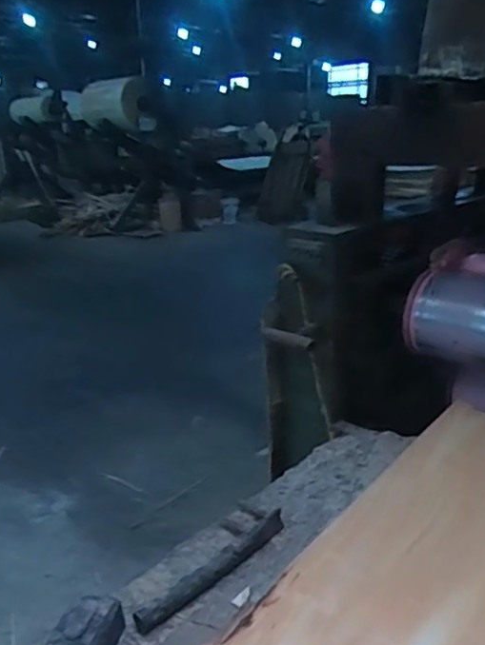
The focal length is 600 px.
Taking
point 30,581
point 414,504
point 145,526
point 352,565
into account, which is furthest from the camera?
point 145,526

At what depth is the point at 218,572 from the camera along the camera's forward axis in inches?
38.10

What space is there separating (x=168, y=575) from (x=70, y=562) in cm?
122.9

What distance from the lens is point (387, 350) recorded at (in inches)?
61.28

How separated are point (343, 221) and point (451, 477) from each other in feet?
2.04

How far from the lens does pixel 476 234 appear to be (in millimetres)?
1836

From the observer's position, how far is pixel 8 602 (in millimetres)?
1891

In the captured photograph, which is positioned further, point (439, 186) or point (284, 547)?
point (439, 186)

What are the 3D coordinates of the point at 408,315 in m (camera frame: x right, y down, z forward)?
(0.386, -0.017, 1.379)

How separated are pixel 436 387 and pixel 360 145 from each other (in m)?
0.67

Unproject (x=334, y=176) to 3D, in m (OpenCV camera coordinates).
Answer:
(0.207, -0.327, 1.339)

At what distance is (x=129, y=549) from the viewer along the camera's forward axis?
217.9 centimetres

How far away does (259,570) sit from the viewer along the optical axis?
0.98m

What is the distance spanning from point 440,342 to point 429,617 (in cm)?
68.7

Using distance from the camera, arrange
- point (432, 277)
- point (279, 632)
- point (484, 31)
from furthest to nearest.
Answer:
point (432, 277), point (484, 31), point (279, 632)

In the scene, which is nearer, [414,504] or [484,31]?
[414,504]

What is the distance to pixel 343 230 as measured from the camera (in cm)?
136.9

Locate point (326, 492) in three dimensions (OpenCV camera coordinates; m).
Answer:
(0.165, 0.333, 1.157)

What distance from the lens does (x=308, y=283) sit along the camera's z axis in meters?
1.35

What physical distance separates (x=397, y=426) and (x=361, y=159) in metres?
0.70

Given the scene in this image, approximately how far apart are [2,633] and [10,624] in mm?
40

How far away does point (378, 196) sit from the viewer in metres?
1.39

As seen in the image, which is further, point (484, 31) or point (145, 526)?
point (145, 526)
